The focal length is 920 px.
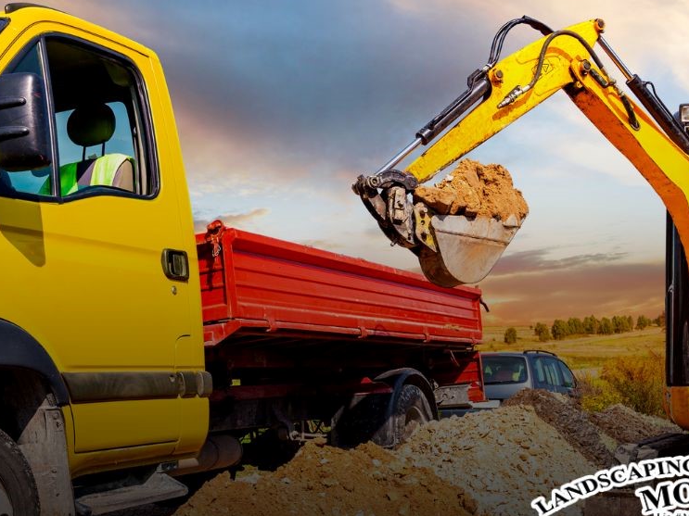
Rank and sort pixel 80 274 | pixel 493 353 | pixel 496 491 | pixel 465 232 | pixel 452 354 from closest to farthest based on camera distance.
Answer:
pixel 80 274 < pixel 465 232 < pixel 496 491 < pixel 452 354 < pixel 493 353

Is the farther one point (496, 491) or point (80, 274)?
point (496, 491)

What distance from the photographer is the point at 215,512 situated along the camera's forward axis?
5387mm

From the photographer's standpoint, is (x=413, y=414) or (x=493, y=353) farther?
(x=493, y=353)

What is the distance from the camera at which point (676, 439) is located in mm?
7884

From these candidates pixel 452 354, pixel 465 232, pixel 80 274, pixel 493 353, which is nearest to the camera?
pixel 80 274

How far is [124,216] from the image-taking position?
4.85m

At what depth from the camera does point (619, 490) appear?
6.69 meters

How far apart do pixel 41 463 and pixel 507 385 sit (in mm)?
9830

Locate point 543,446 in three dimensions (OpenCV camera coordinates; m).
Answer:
(1.91, 1.81, 8.70)

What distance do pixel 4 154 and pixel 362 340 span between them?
3795 mm

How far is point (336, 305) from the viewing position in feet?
22.8

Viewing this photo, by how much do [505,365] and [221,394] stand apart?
820 centimetres

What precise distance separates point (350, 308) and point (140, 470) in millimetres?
2465

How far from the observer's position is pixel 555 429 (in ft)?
31.1

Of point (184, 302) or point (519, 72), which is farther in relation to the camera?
point (519, 72)

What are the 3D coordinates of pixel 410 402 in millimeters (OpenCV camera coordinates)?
(589, 1294, 8191)

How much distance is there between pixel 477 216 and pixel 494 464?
109 inches

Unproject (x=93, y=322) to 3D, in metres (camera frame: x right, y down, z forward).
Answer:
(-1.23, 0.32, 4.61)

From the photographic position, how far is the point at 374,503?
5956 mm

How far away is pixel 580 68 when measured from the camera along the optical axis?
658 centimetres

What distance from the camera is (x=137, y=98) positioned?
5.38m

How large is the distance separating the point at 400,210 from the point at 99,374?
195 centimetres
